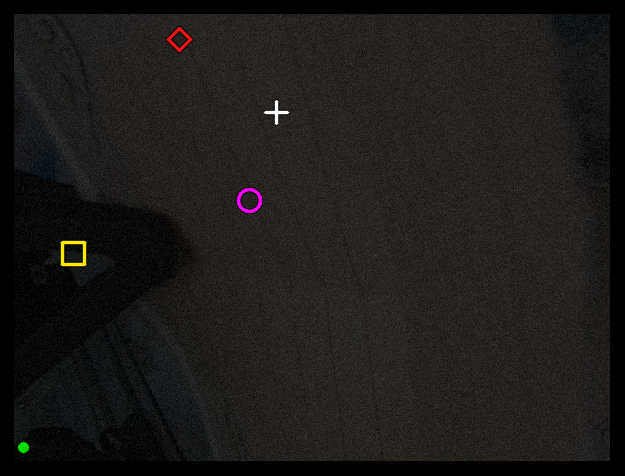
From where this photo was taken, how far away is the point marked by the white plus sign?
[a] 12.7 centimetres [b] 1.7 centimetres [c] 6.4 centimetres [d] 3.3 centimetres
[a] 12.7 centimetres
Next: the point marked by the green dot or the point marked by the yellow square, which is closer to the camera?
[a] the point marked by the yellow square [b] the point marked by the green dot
[a] the point marked by the yellow square
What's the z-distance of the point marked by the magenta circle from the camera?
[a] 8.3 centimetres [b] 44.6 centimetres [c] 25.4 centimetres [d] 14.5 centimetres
[d] 14.5 centimetres
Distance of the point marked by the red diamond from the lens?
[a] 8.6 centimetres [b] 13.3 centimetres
[b] 13.3 centimetres
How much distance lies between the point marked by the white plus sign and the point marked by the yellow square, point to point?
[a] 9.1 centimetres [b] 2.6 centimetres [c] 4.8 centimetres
[a] 9.1 centimetres
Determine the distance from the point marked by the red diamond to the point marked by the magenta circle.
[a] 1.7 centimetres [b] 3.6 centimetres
[b] 3.6 centimetres
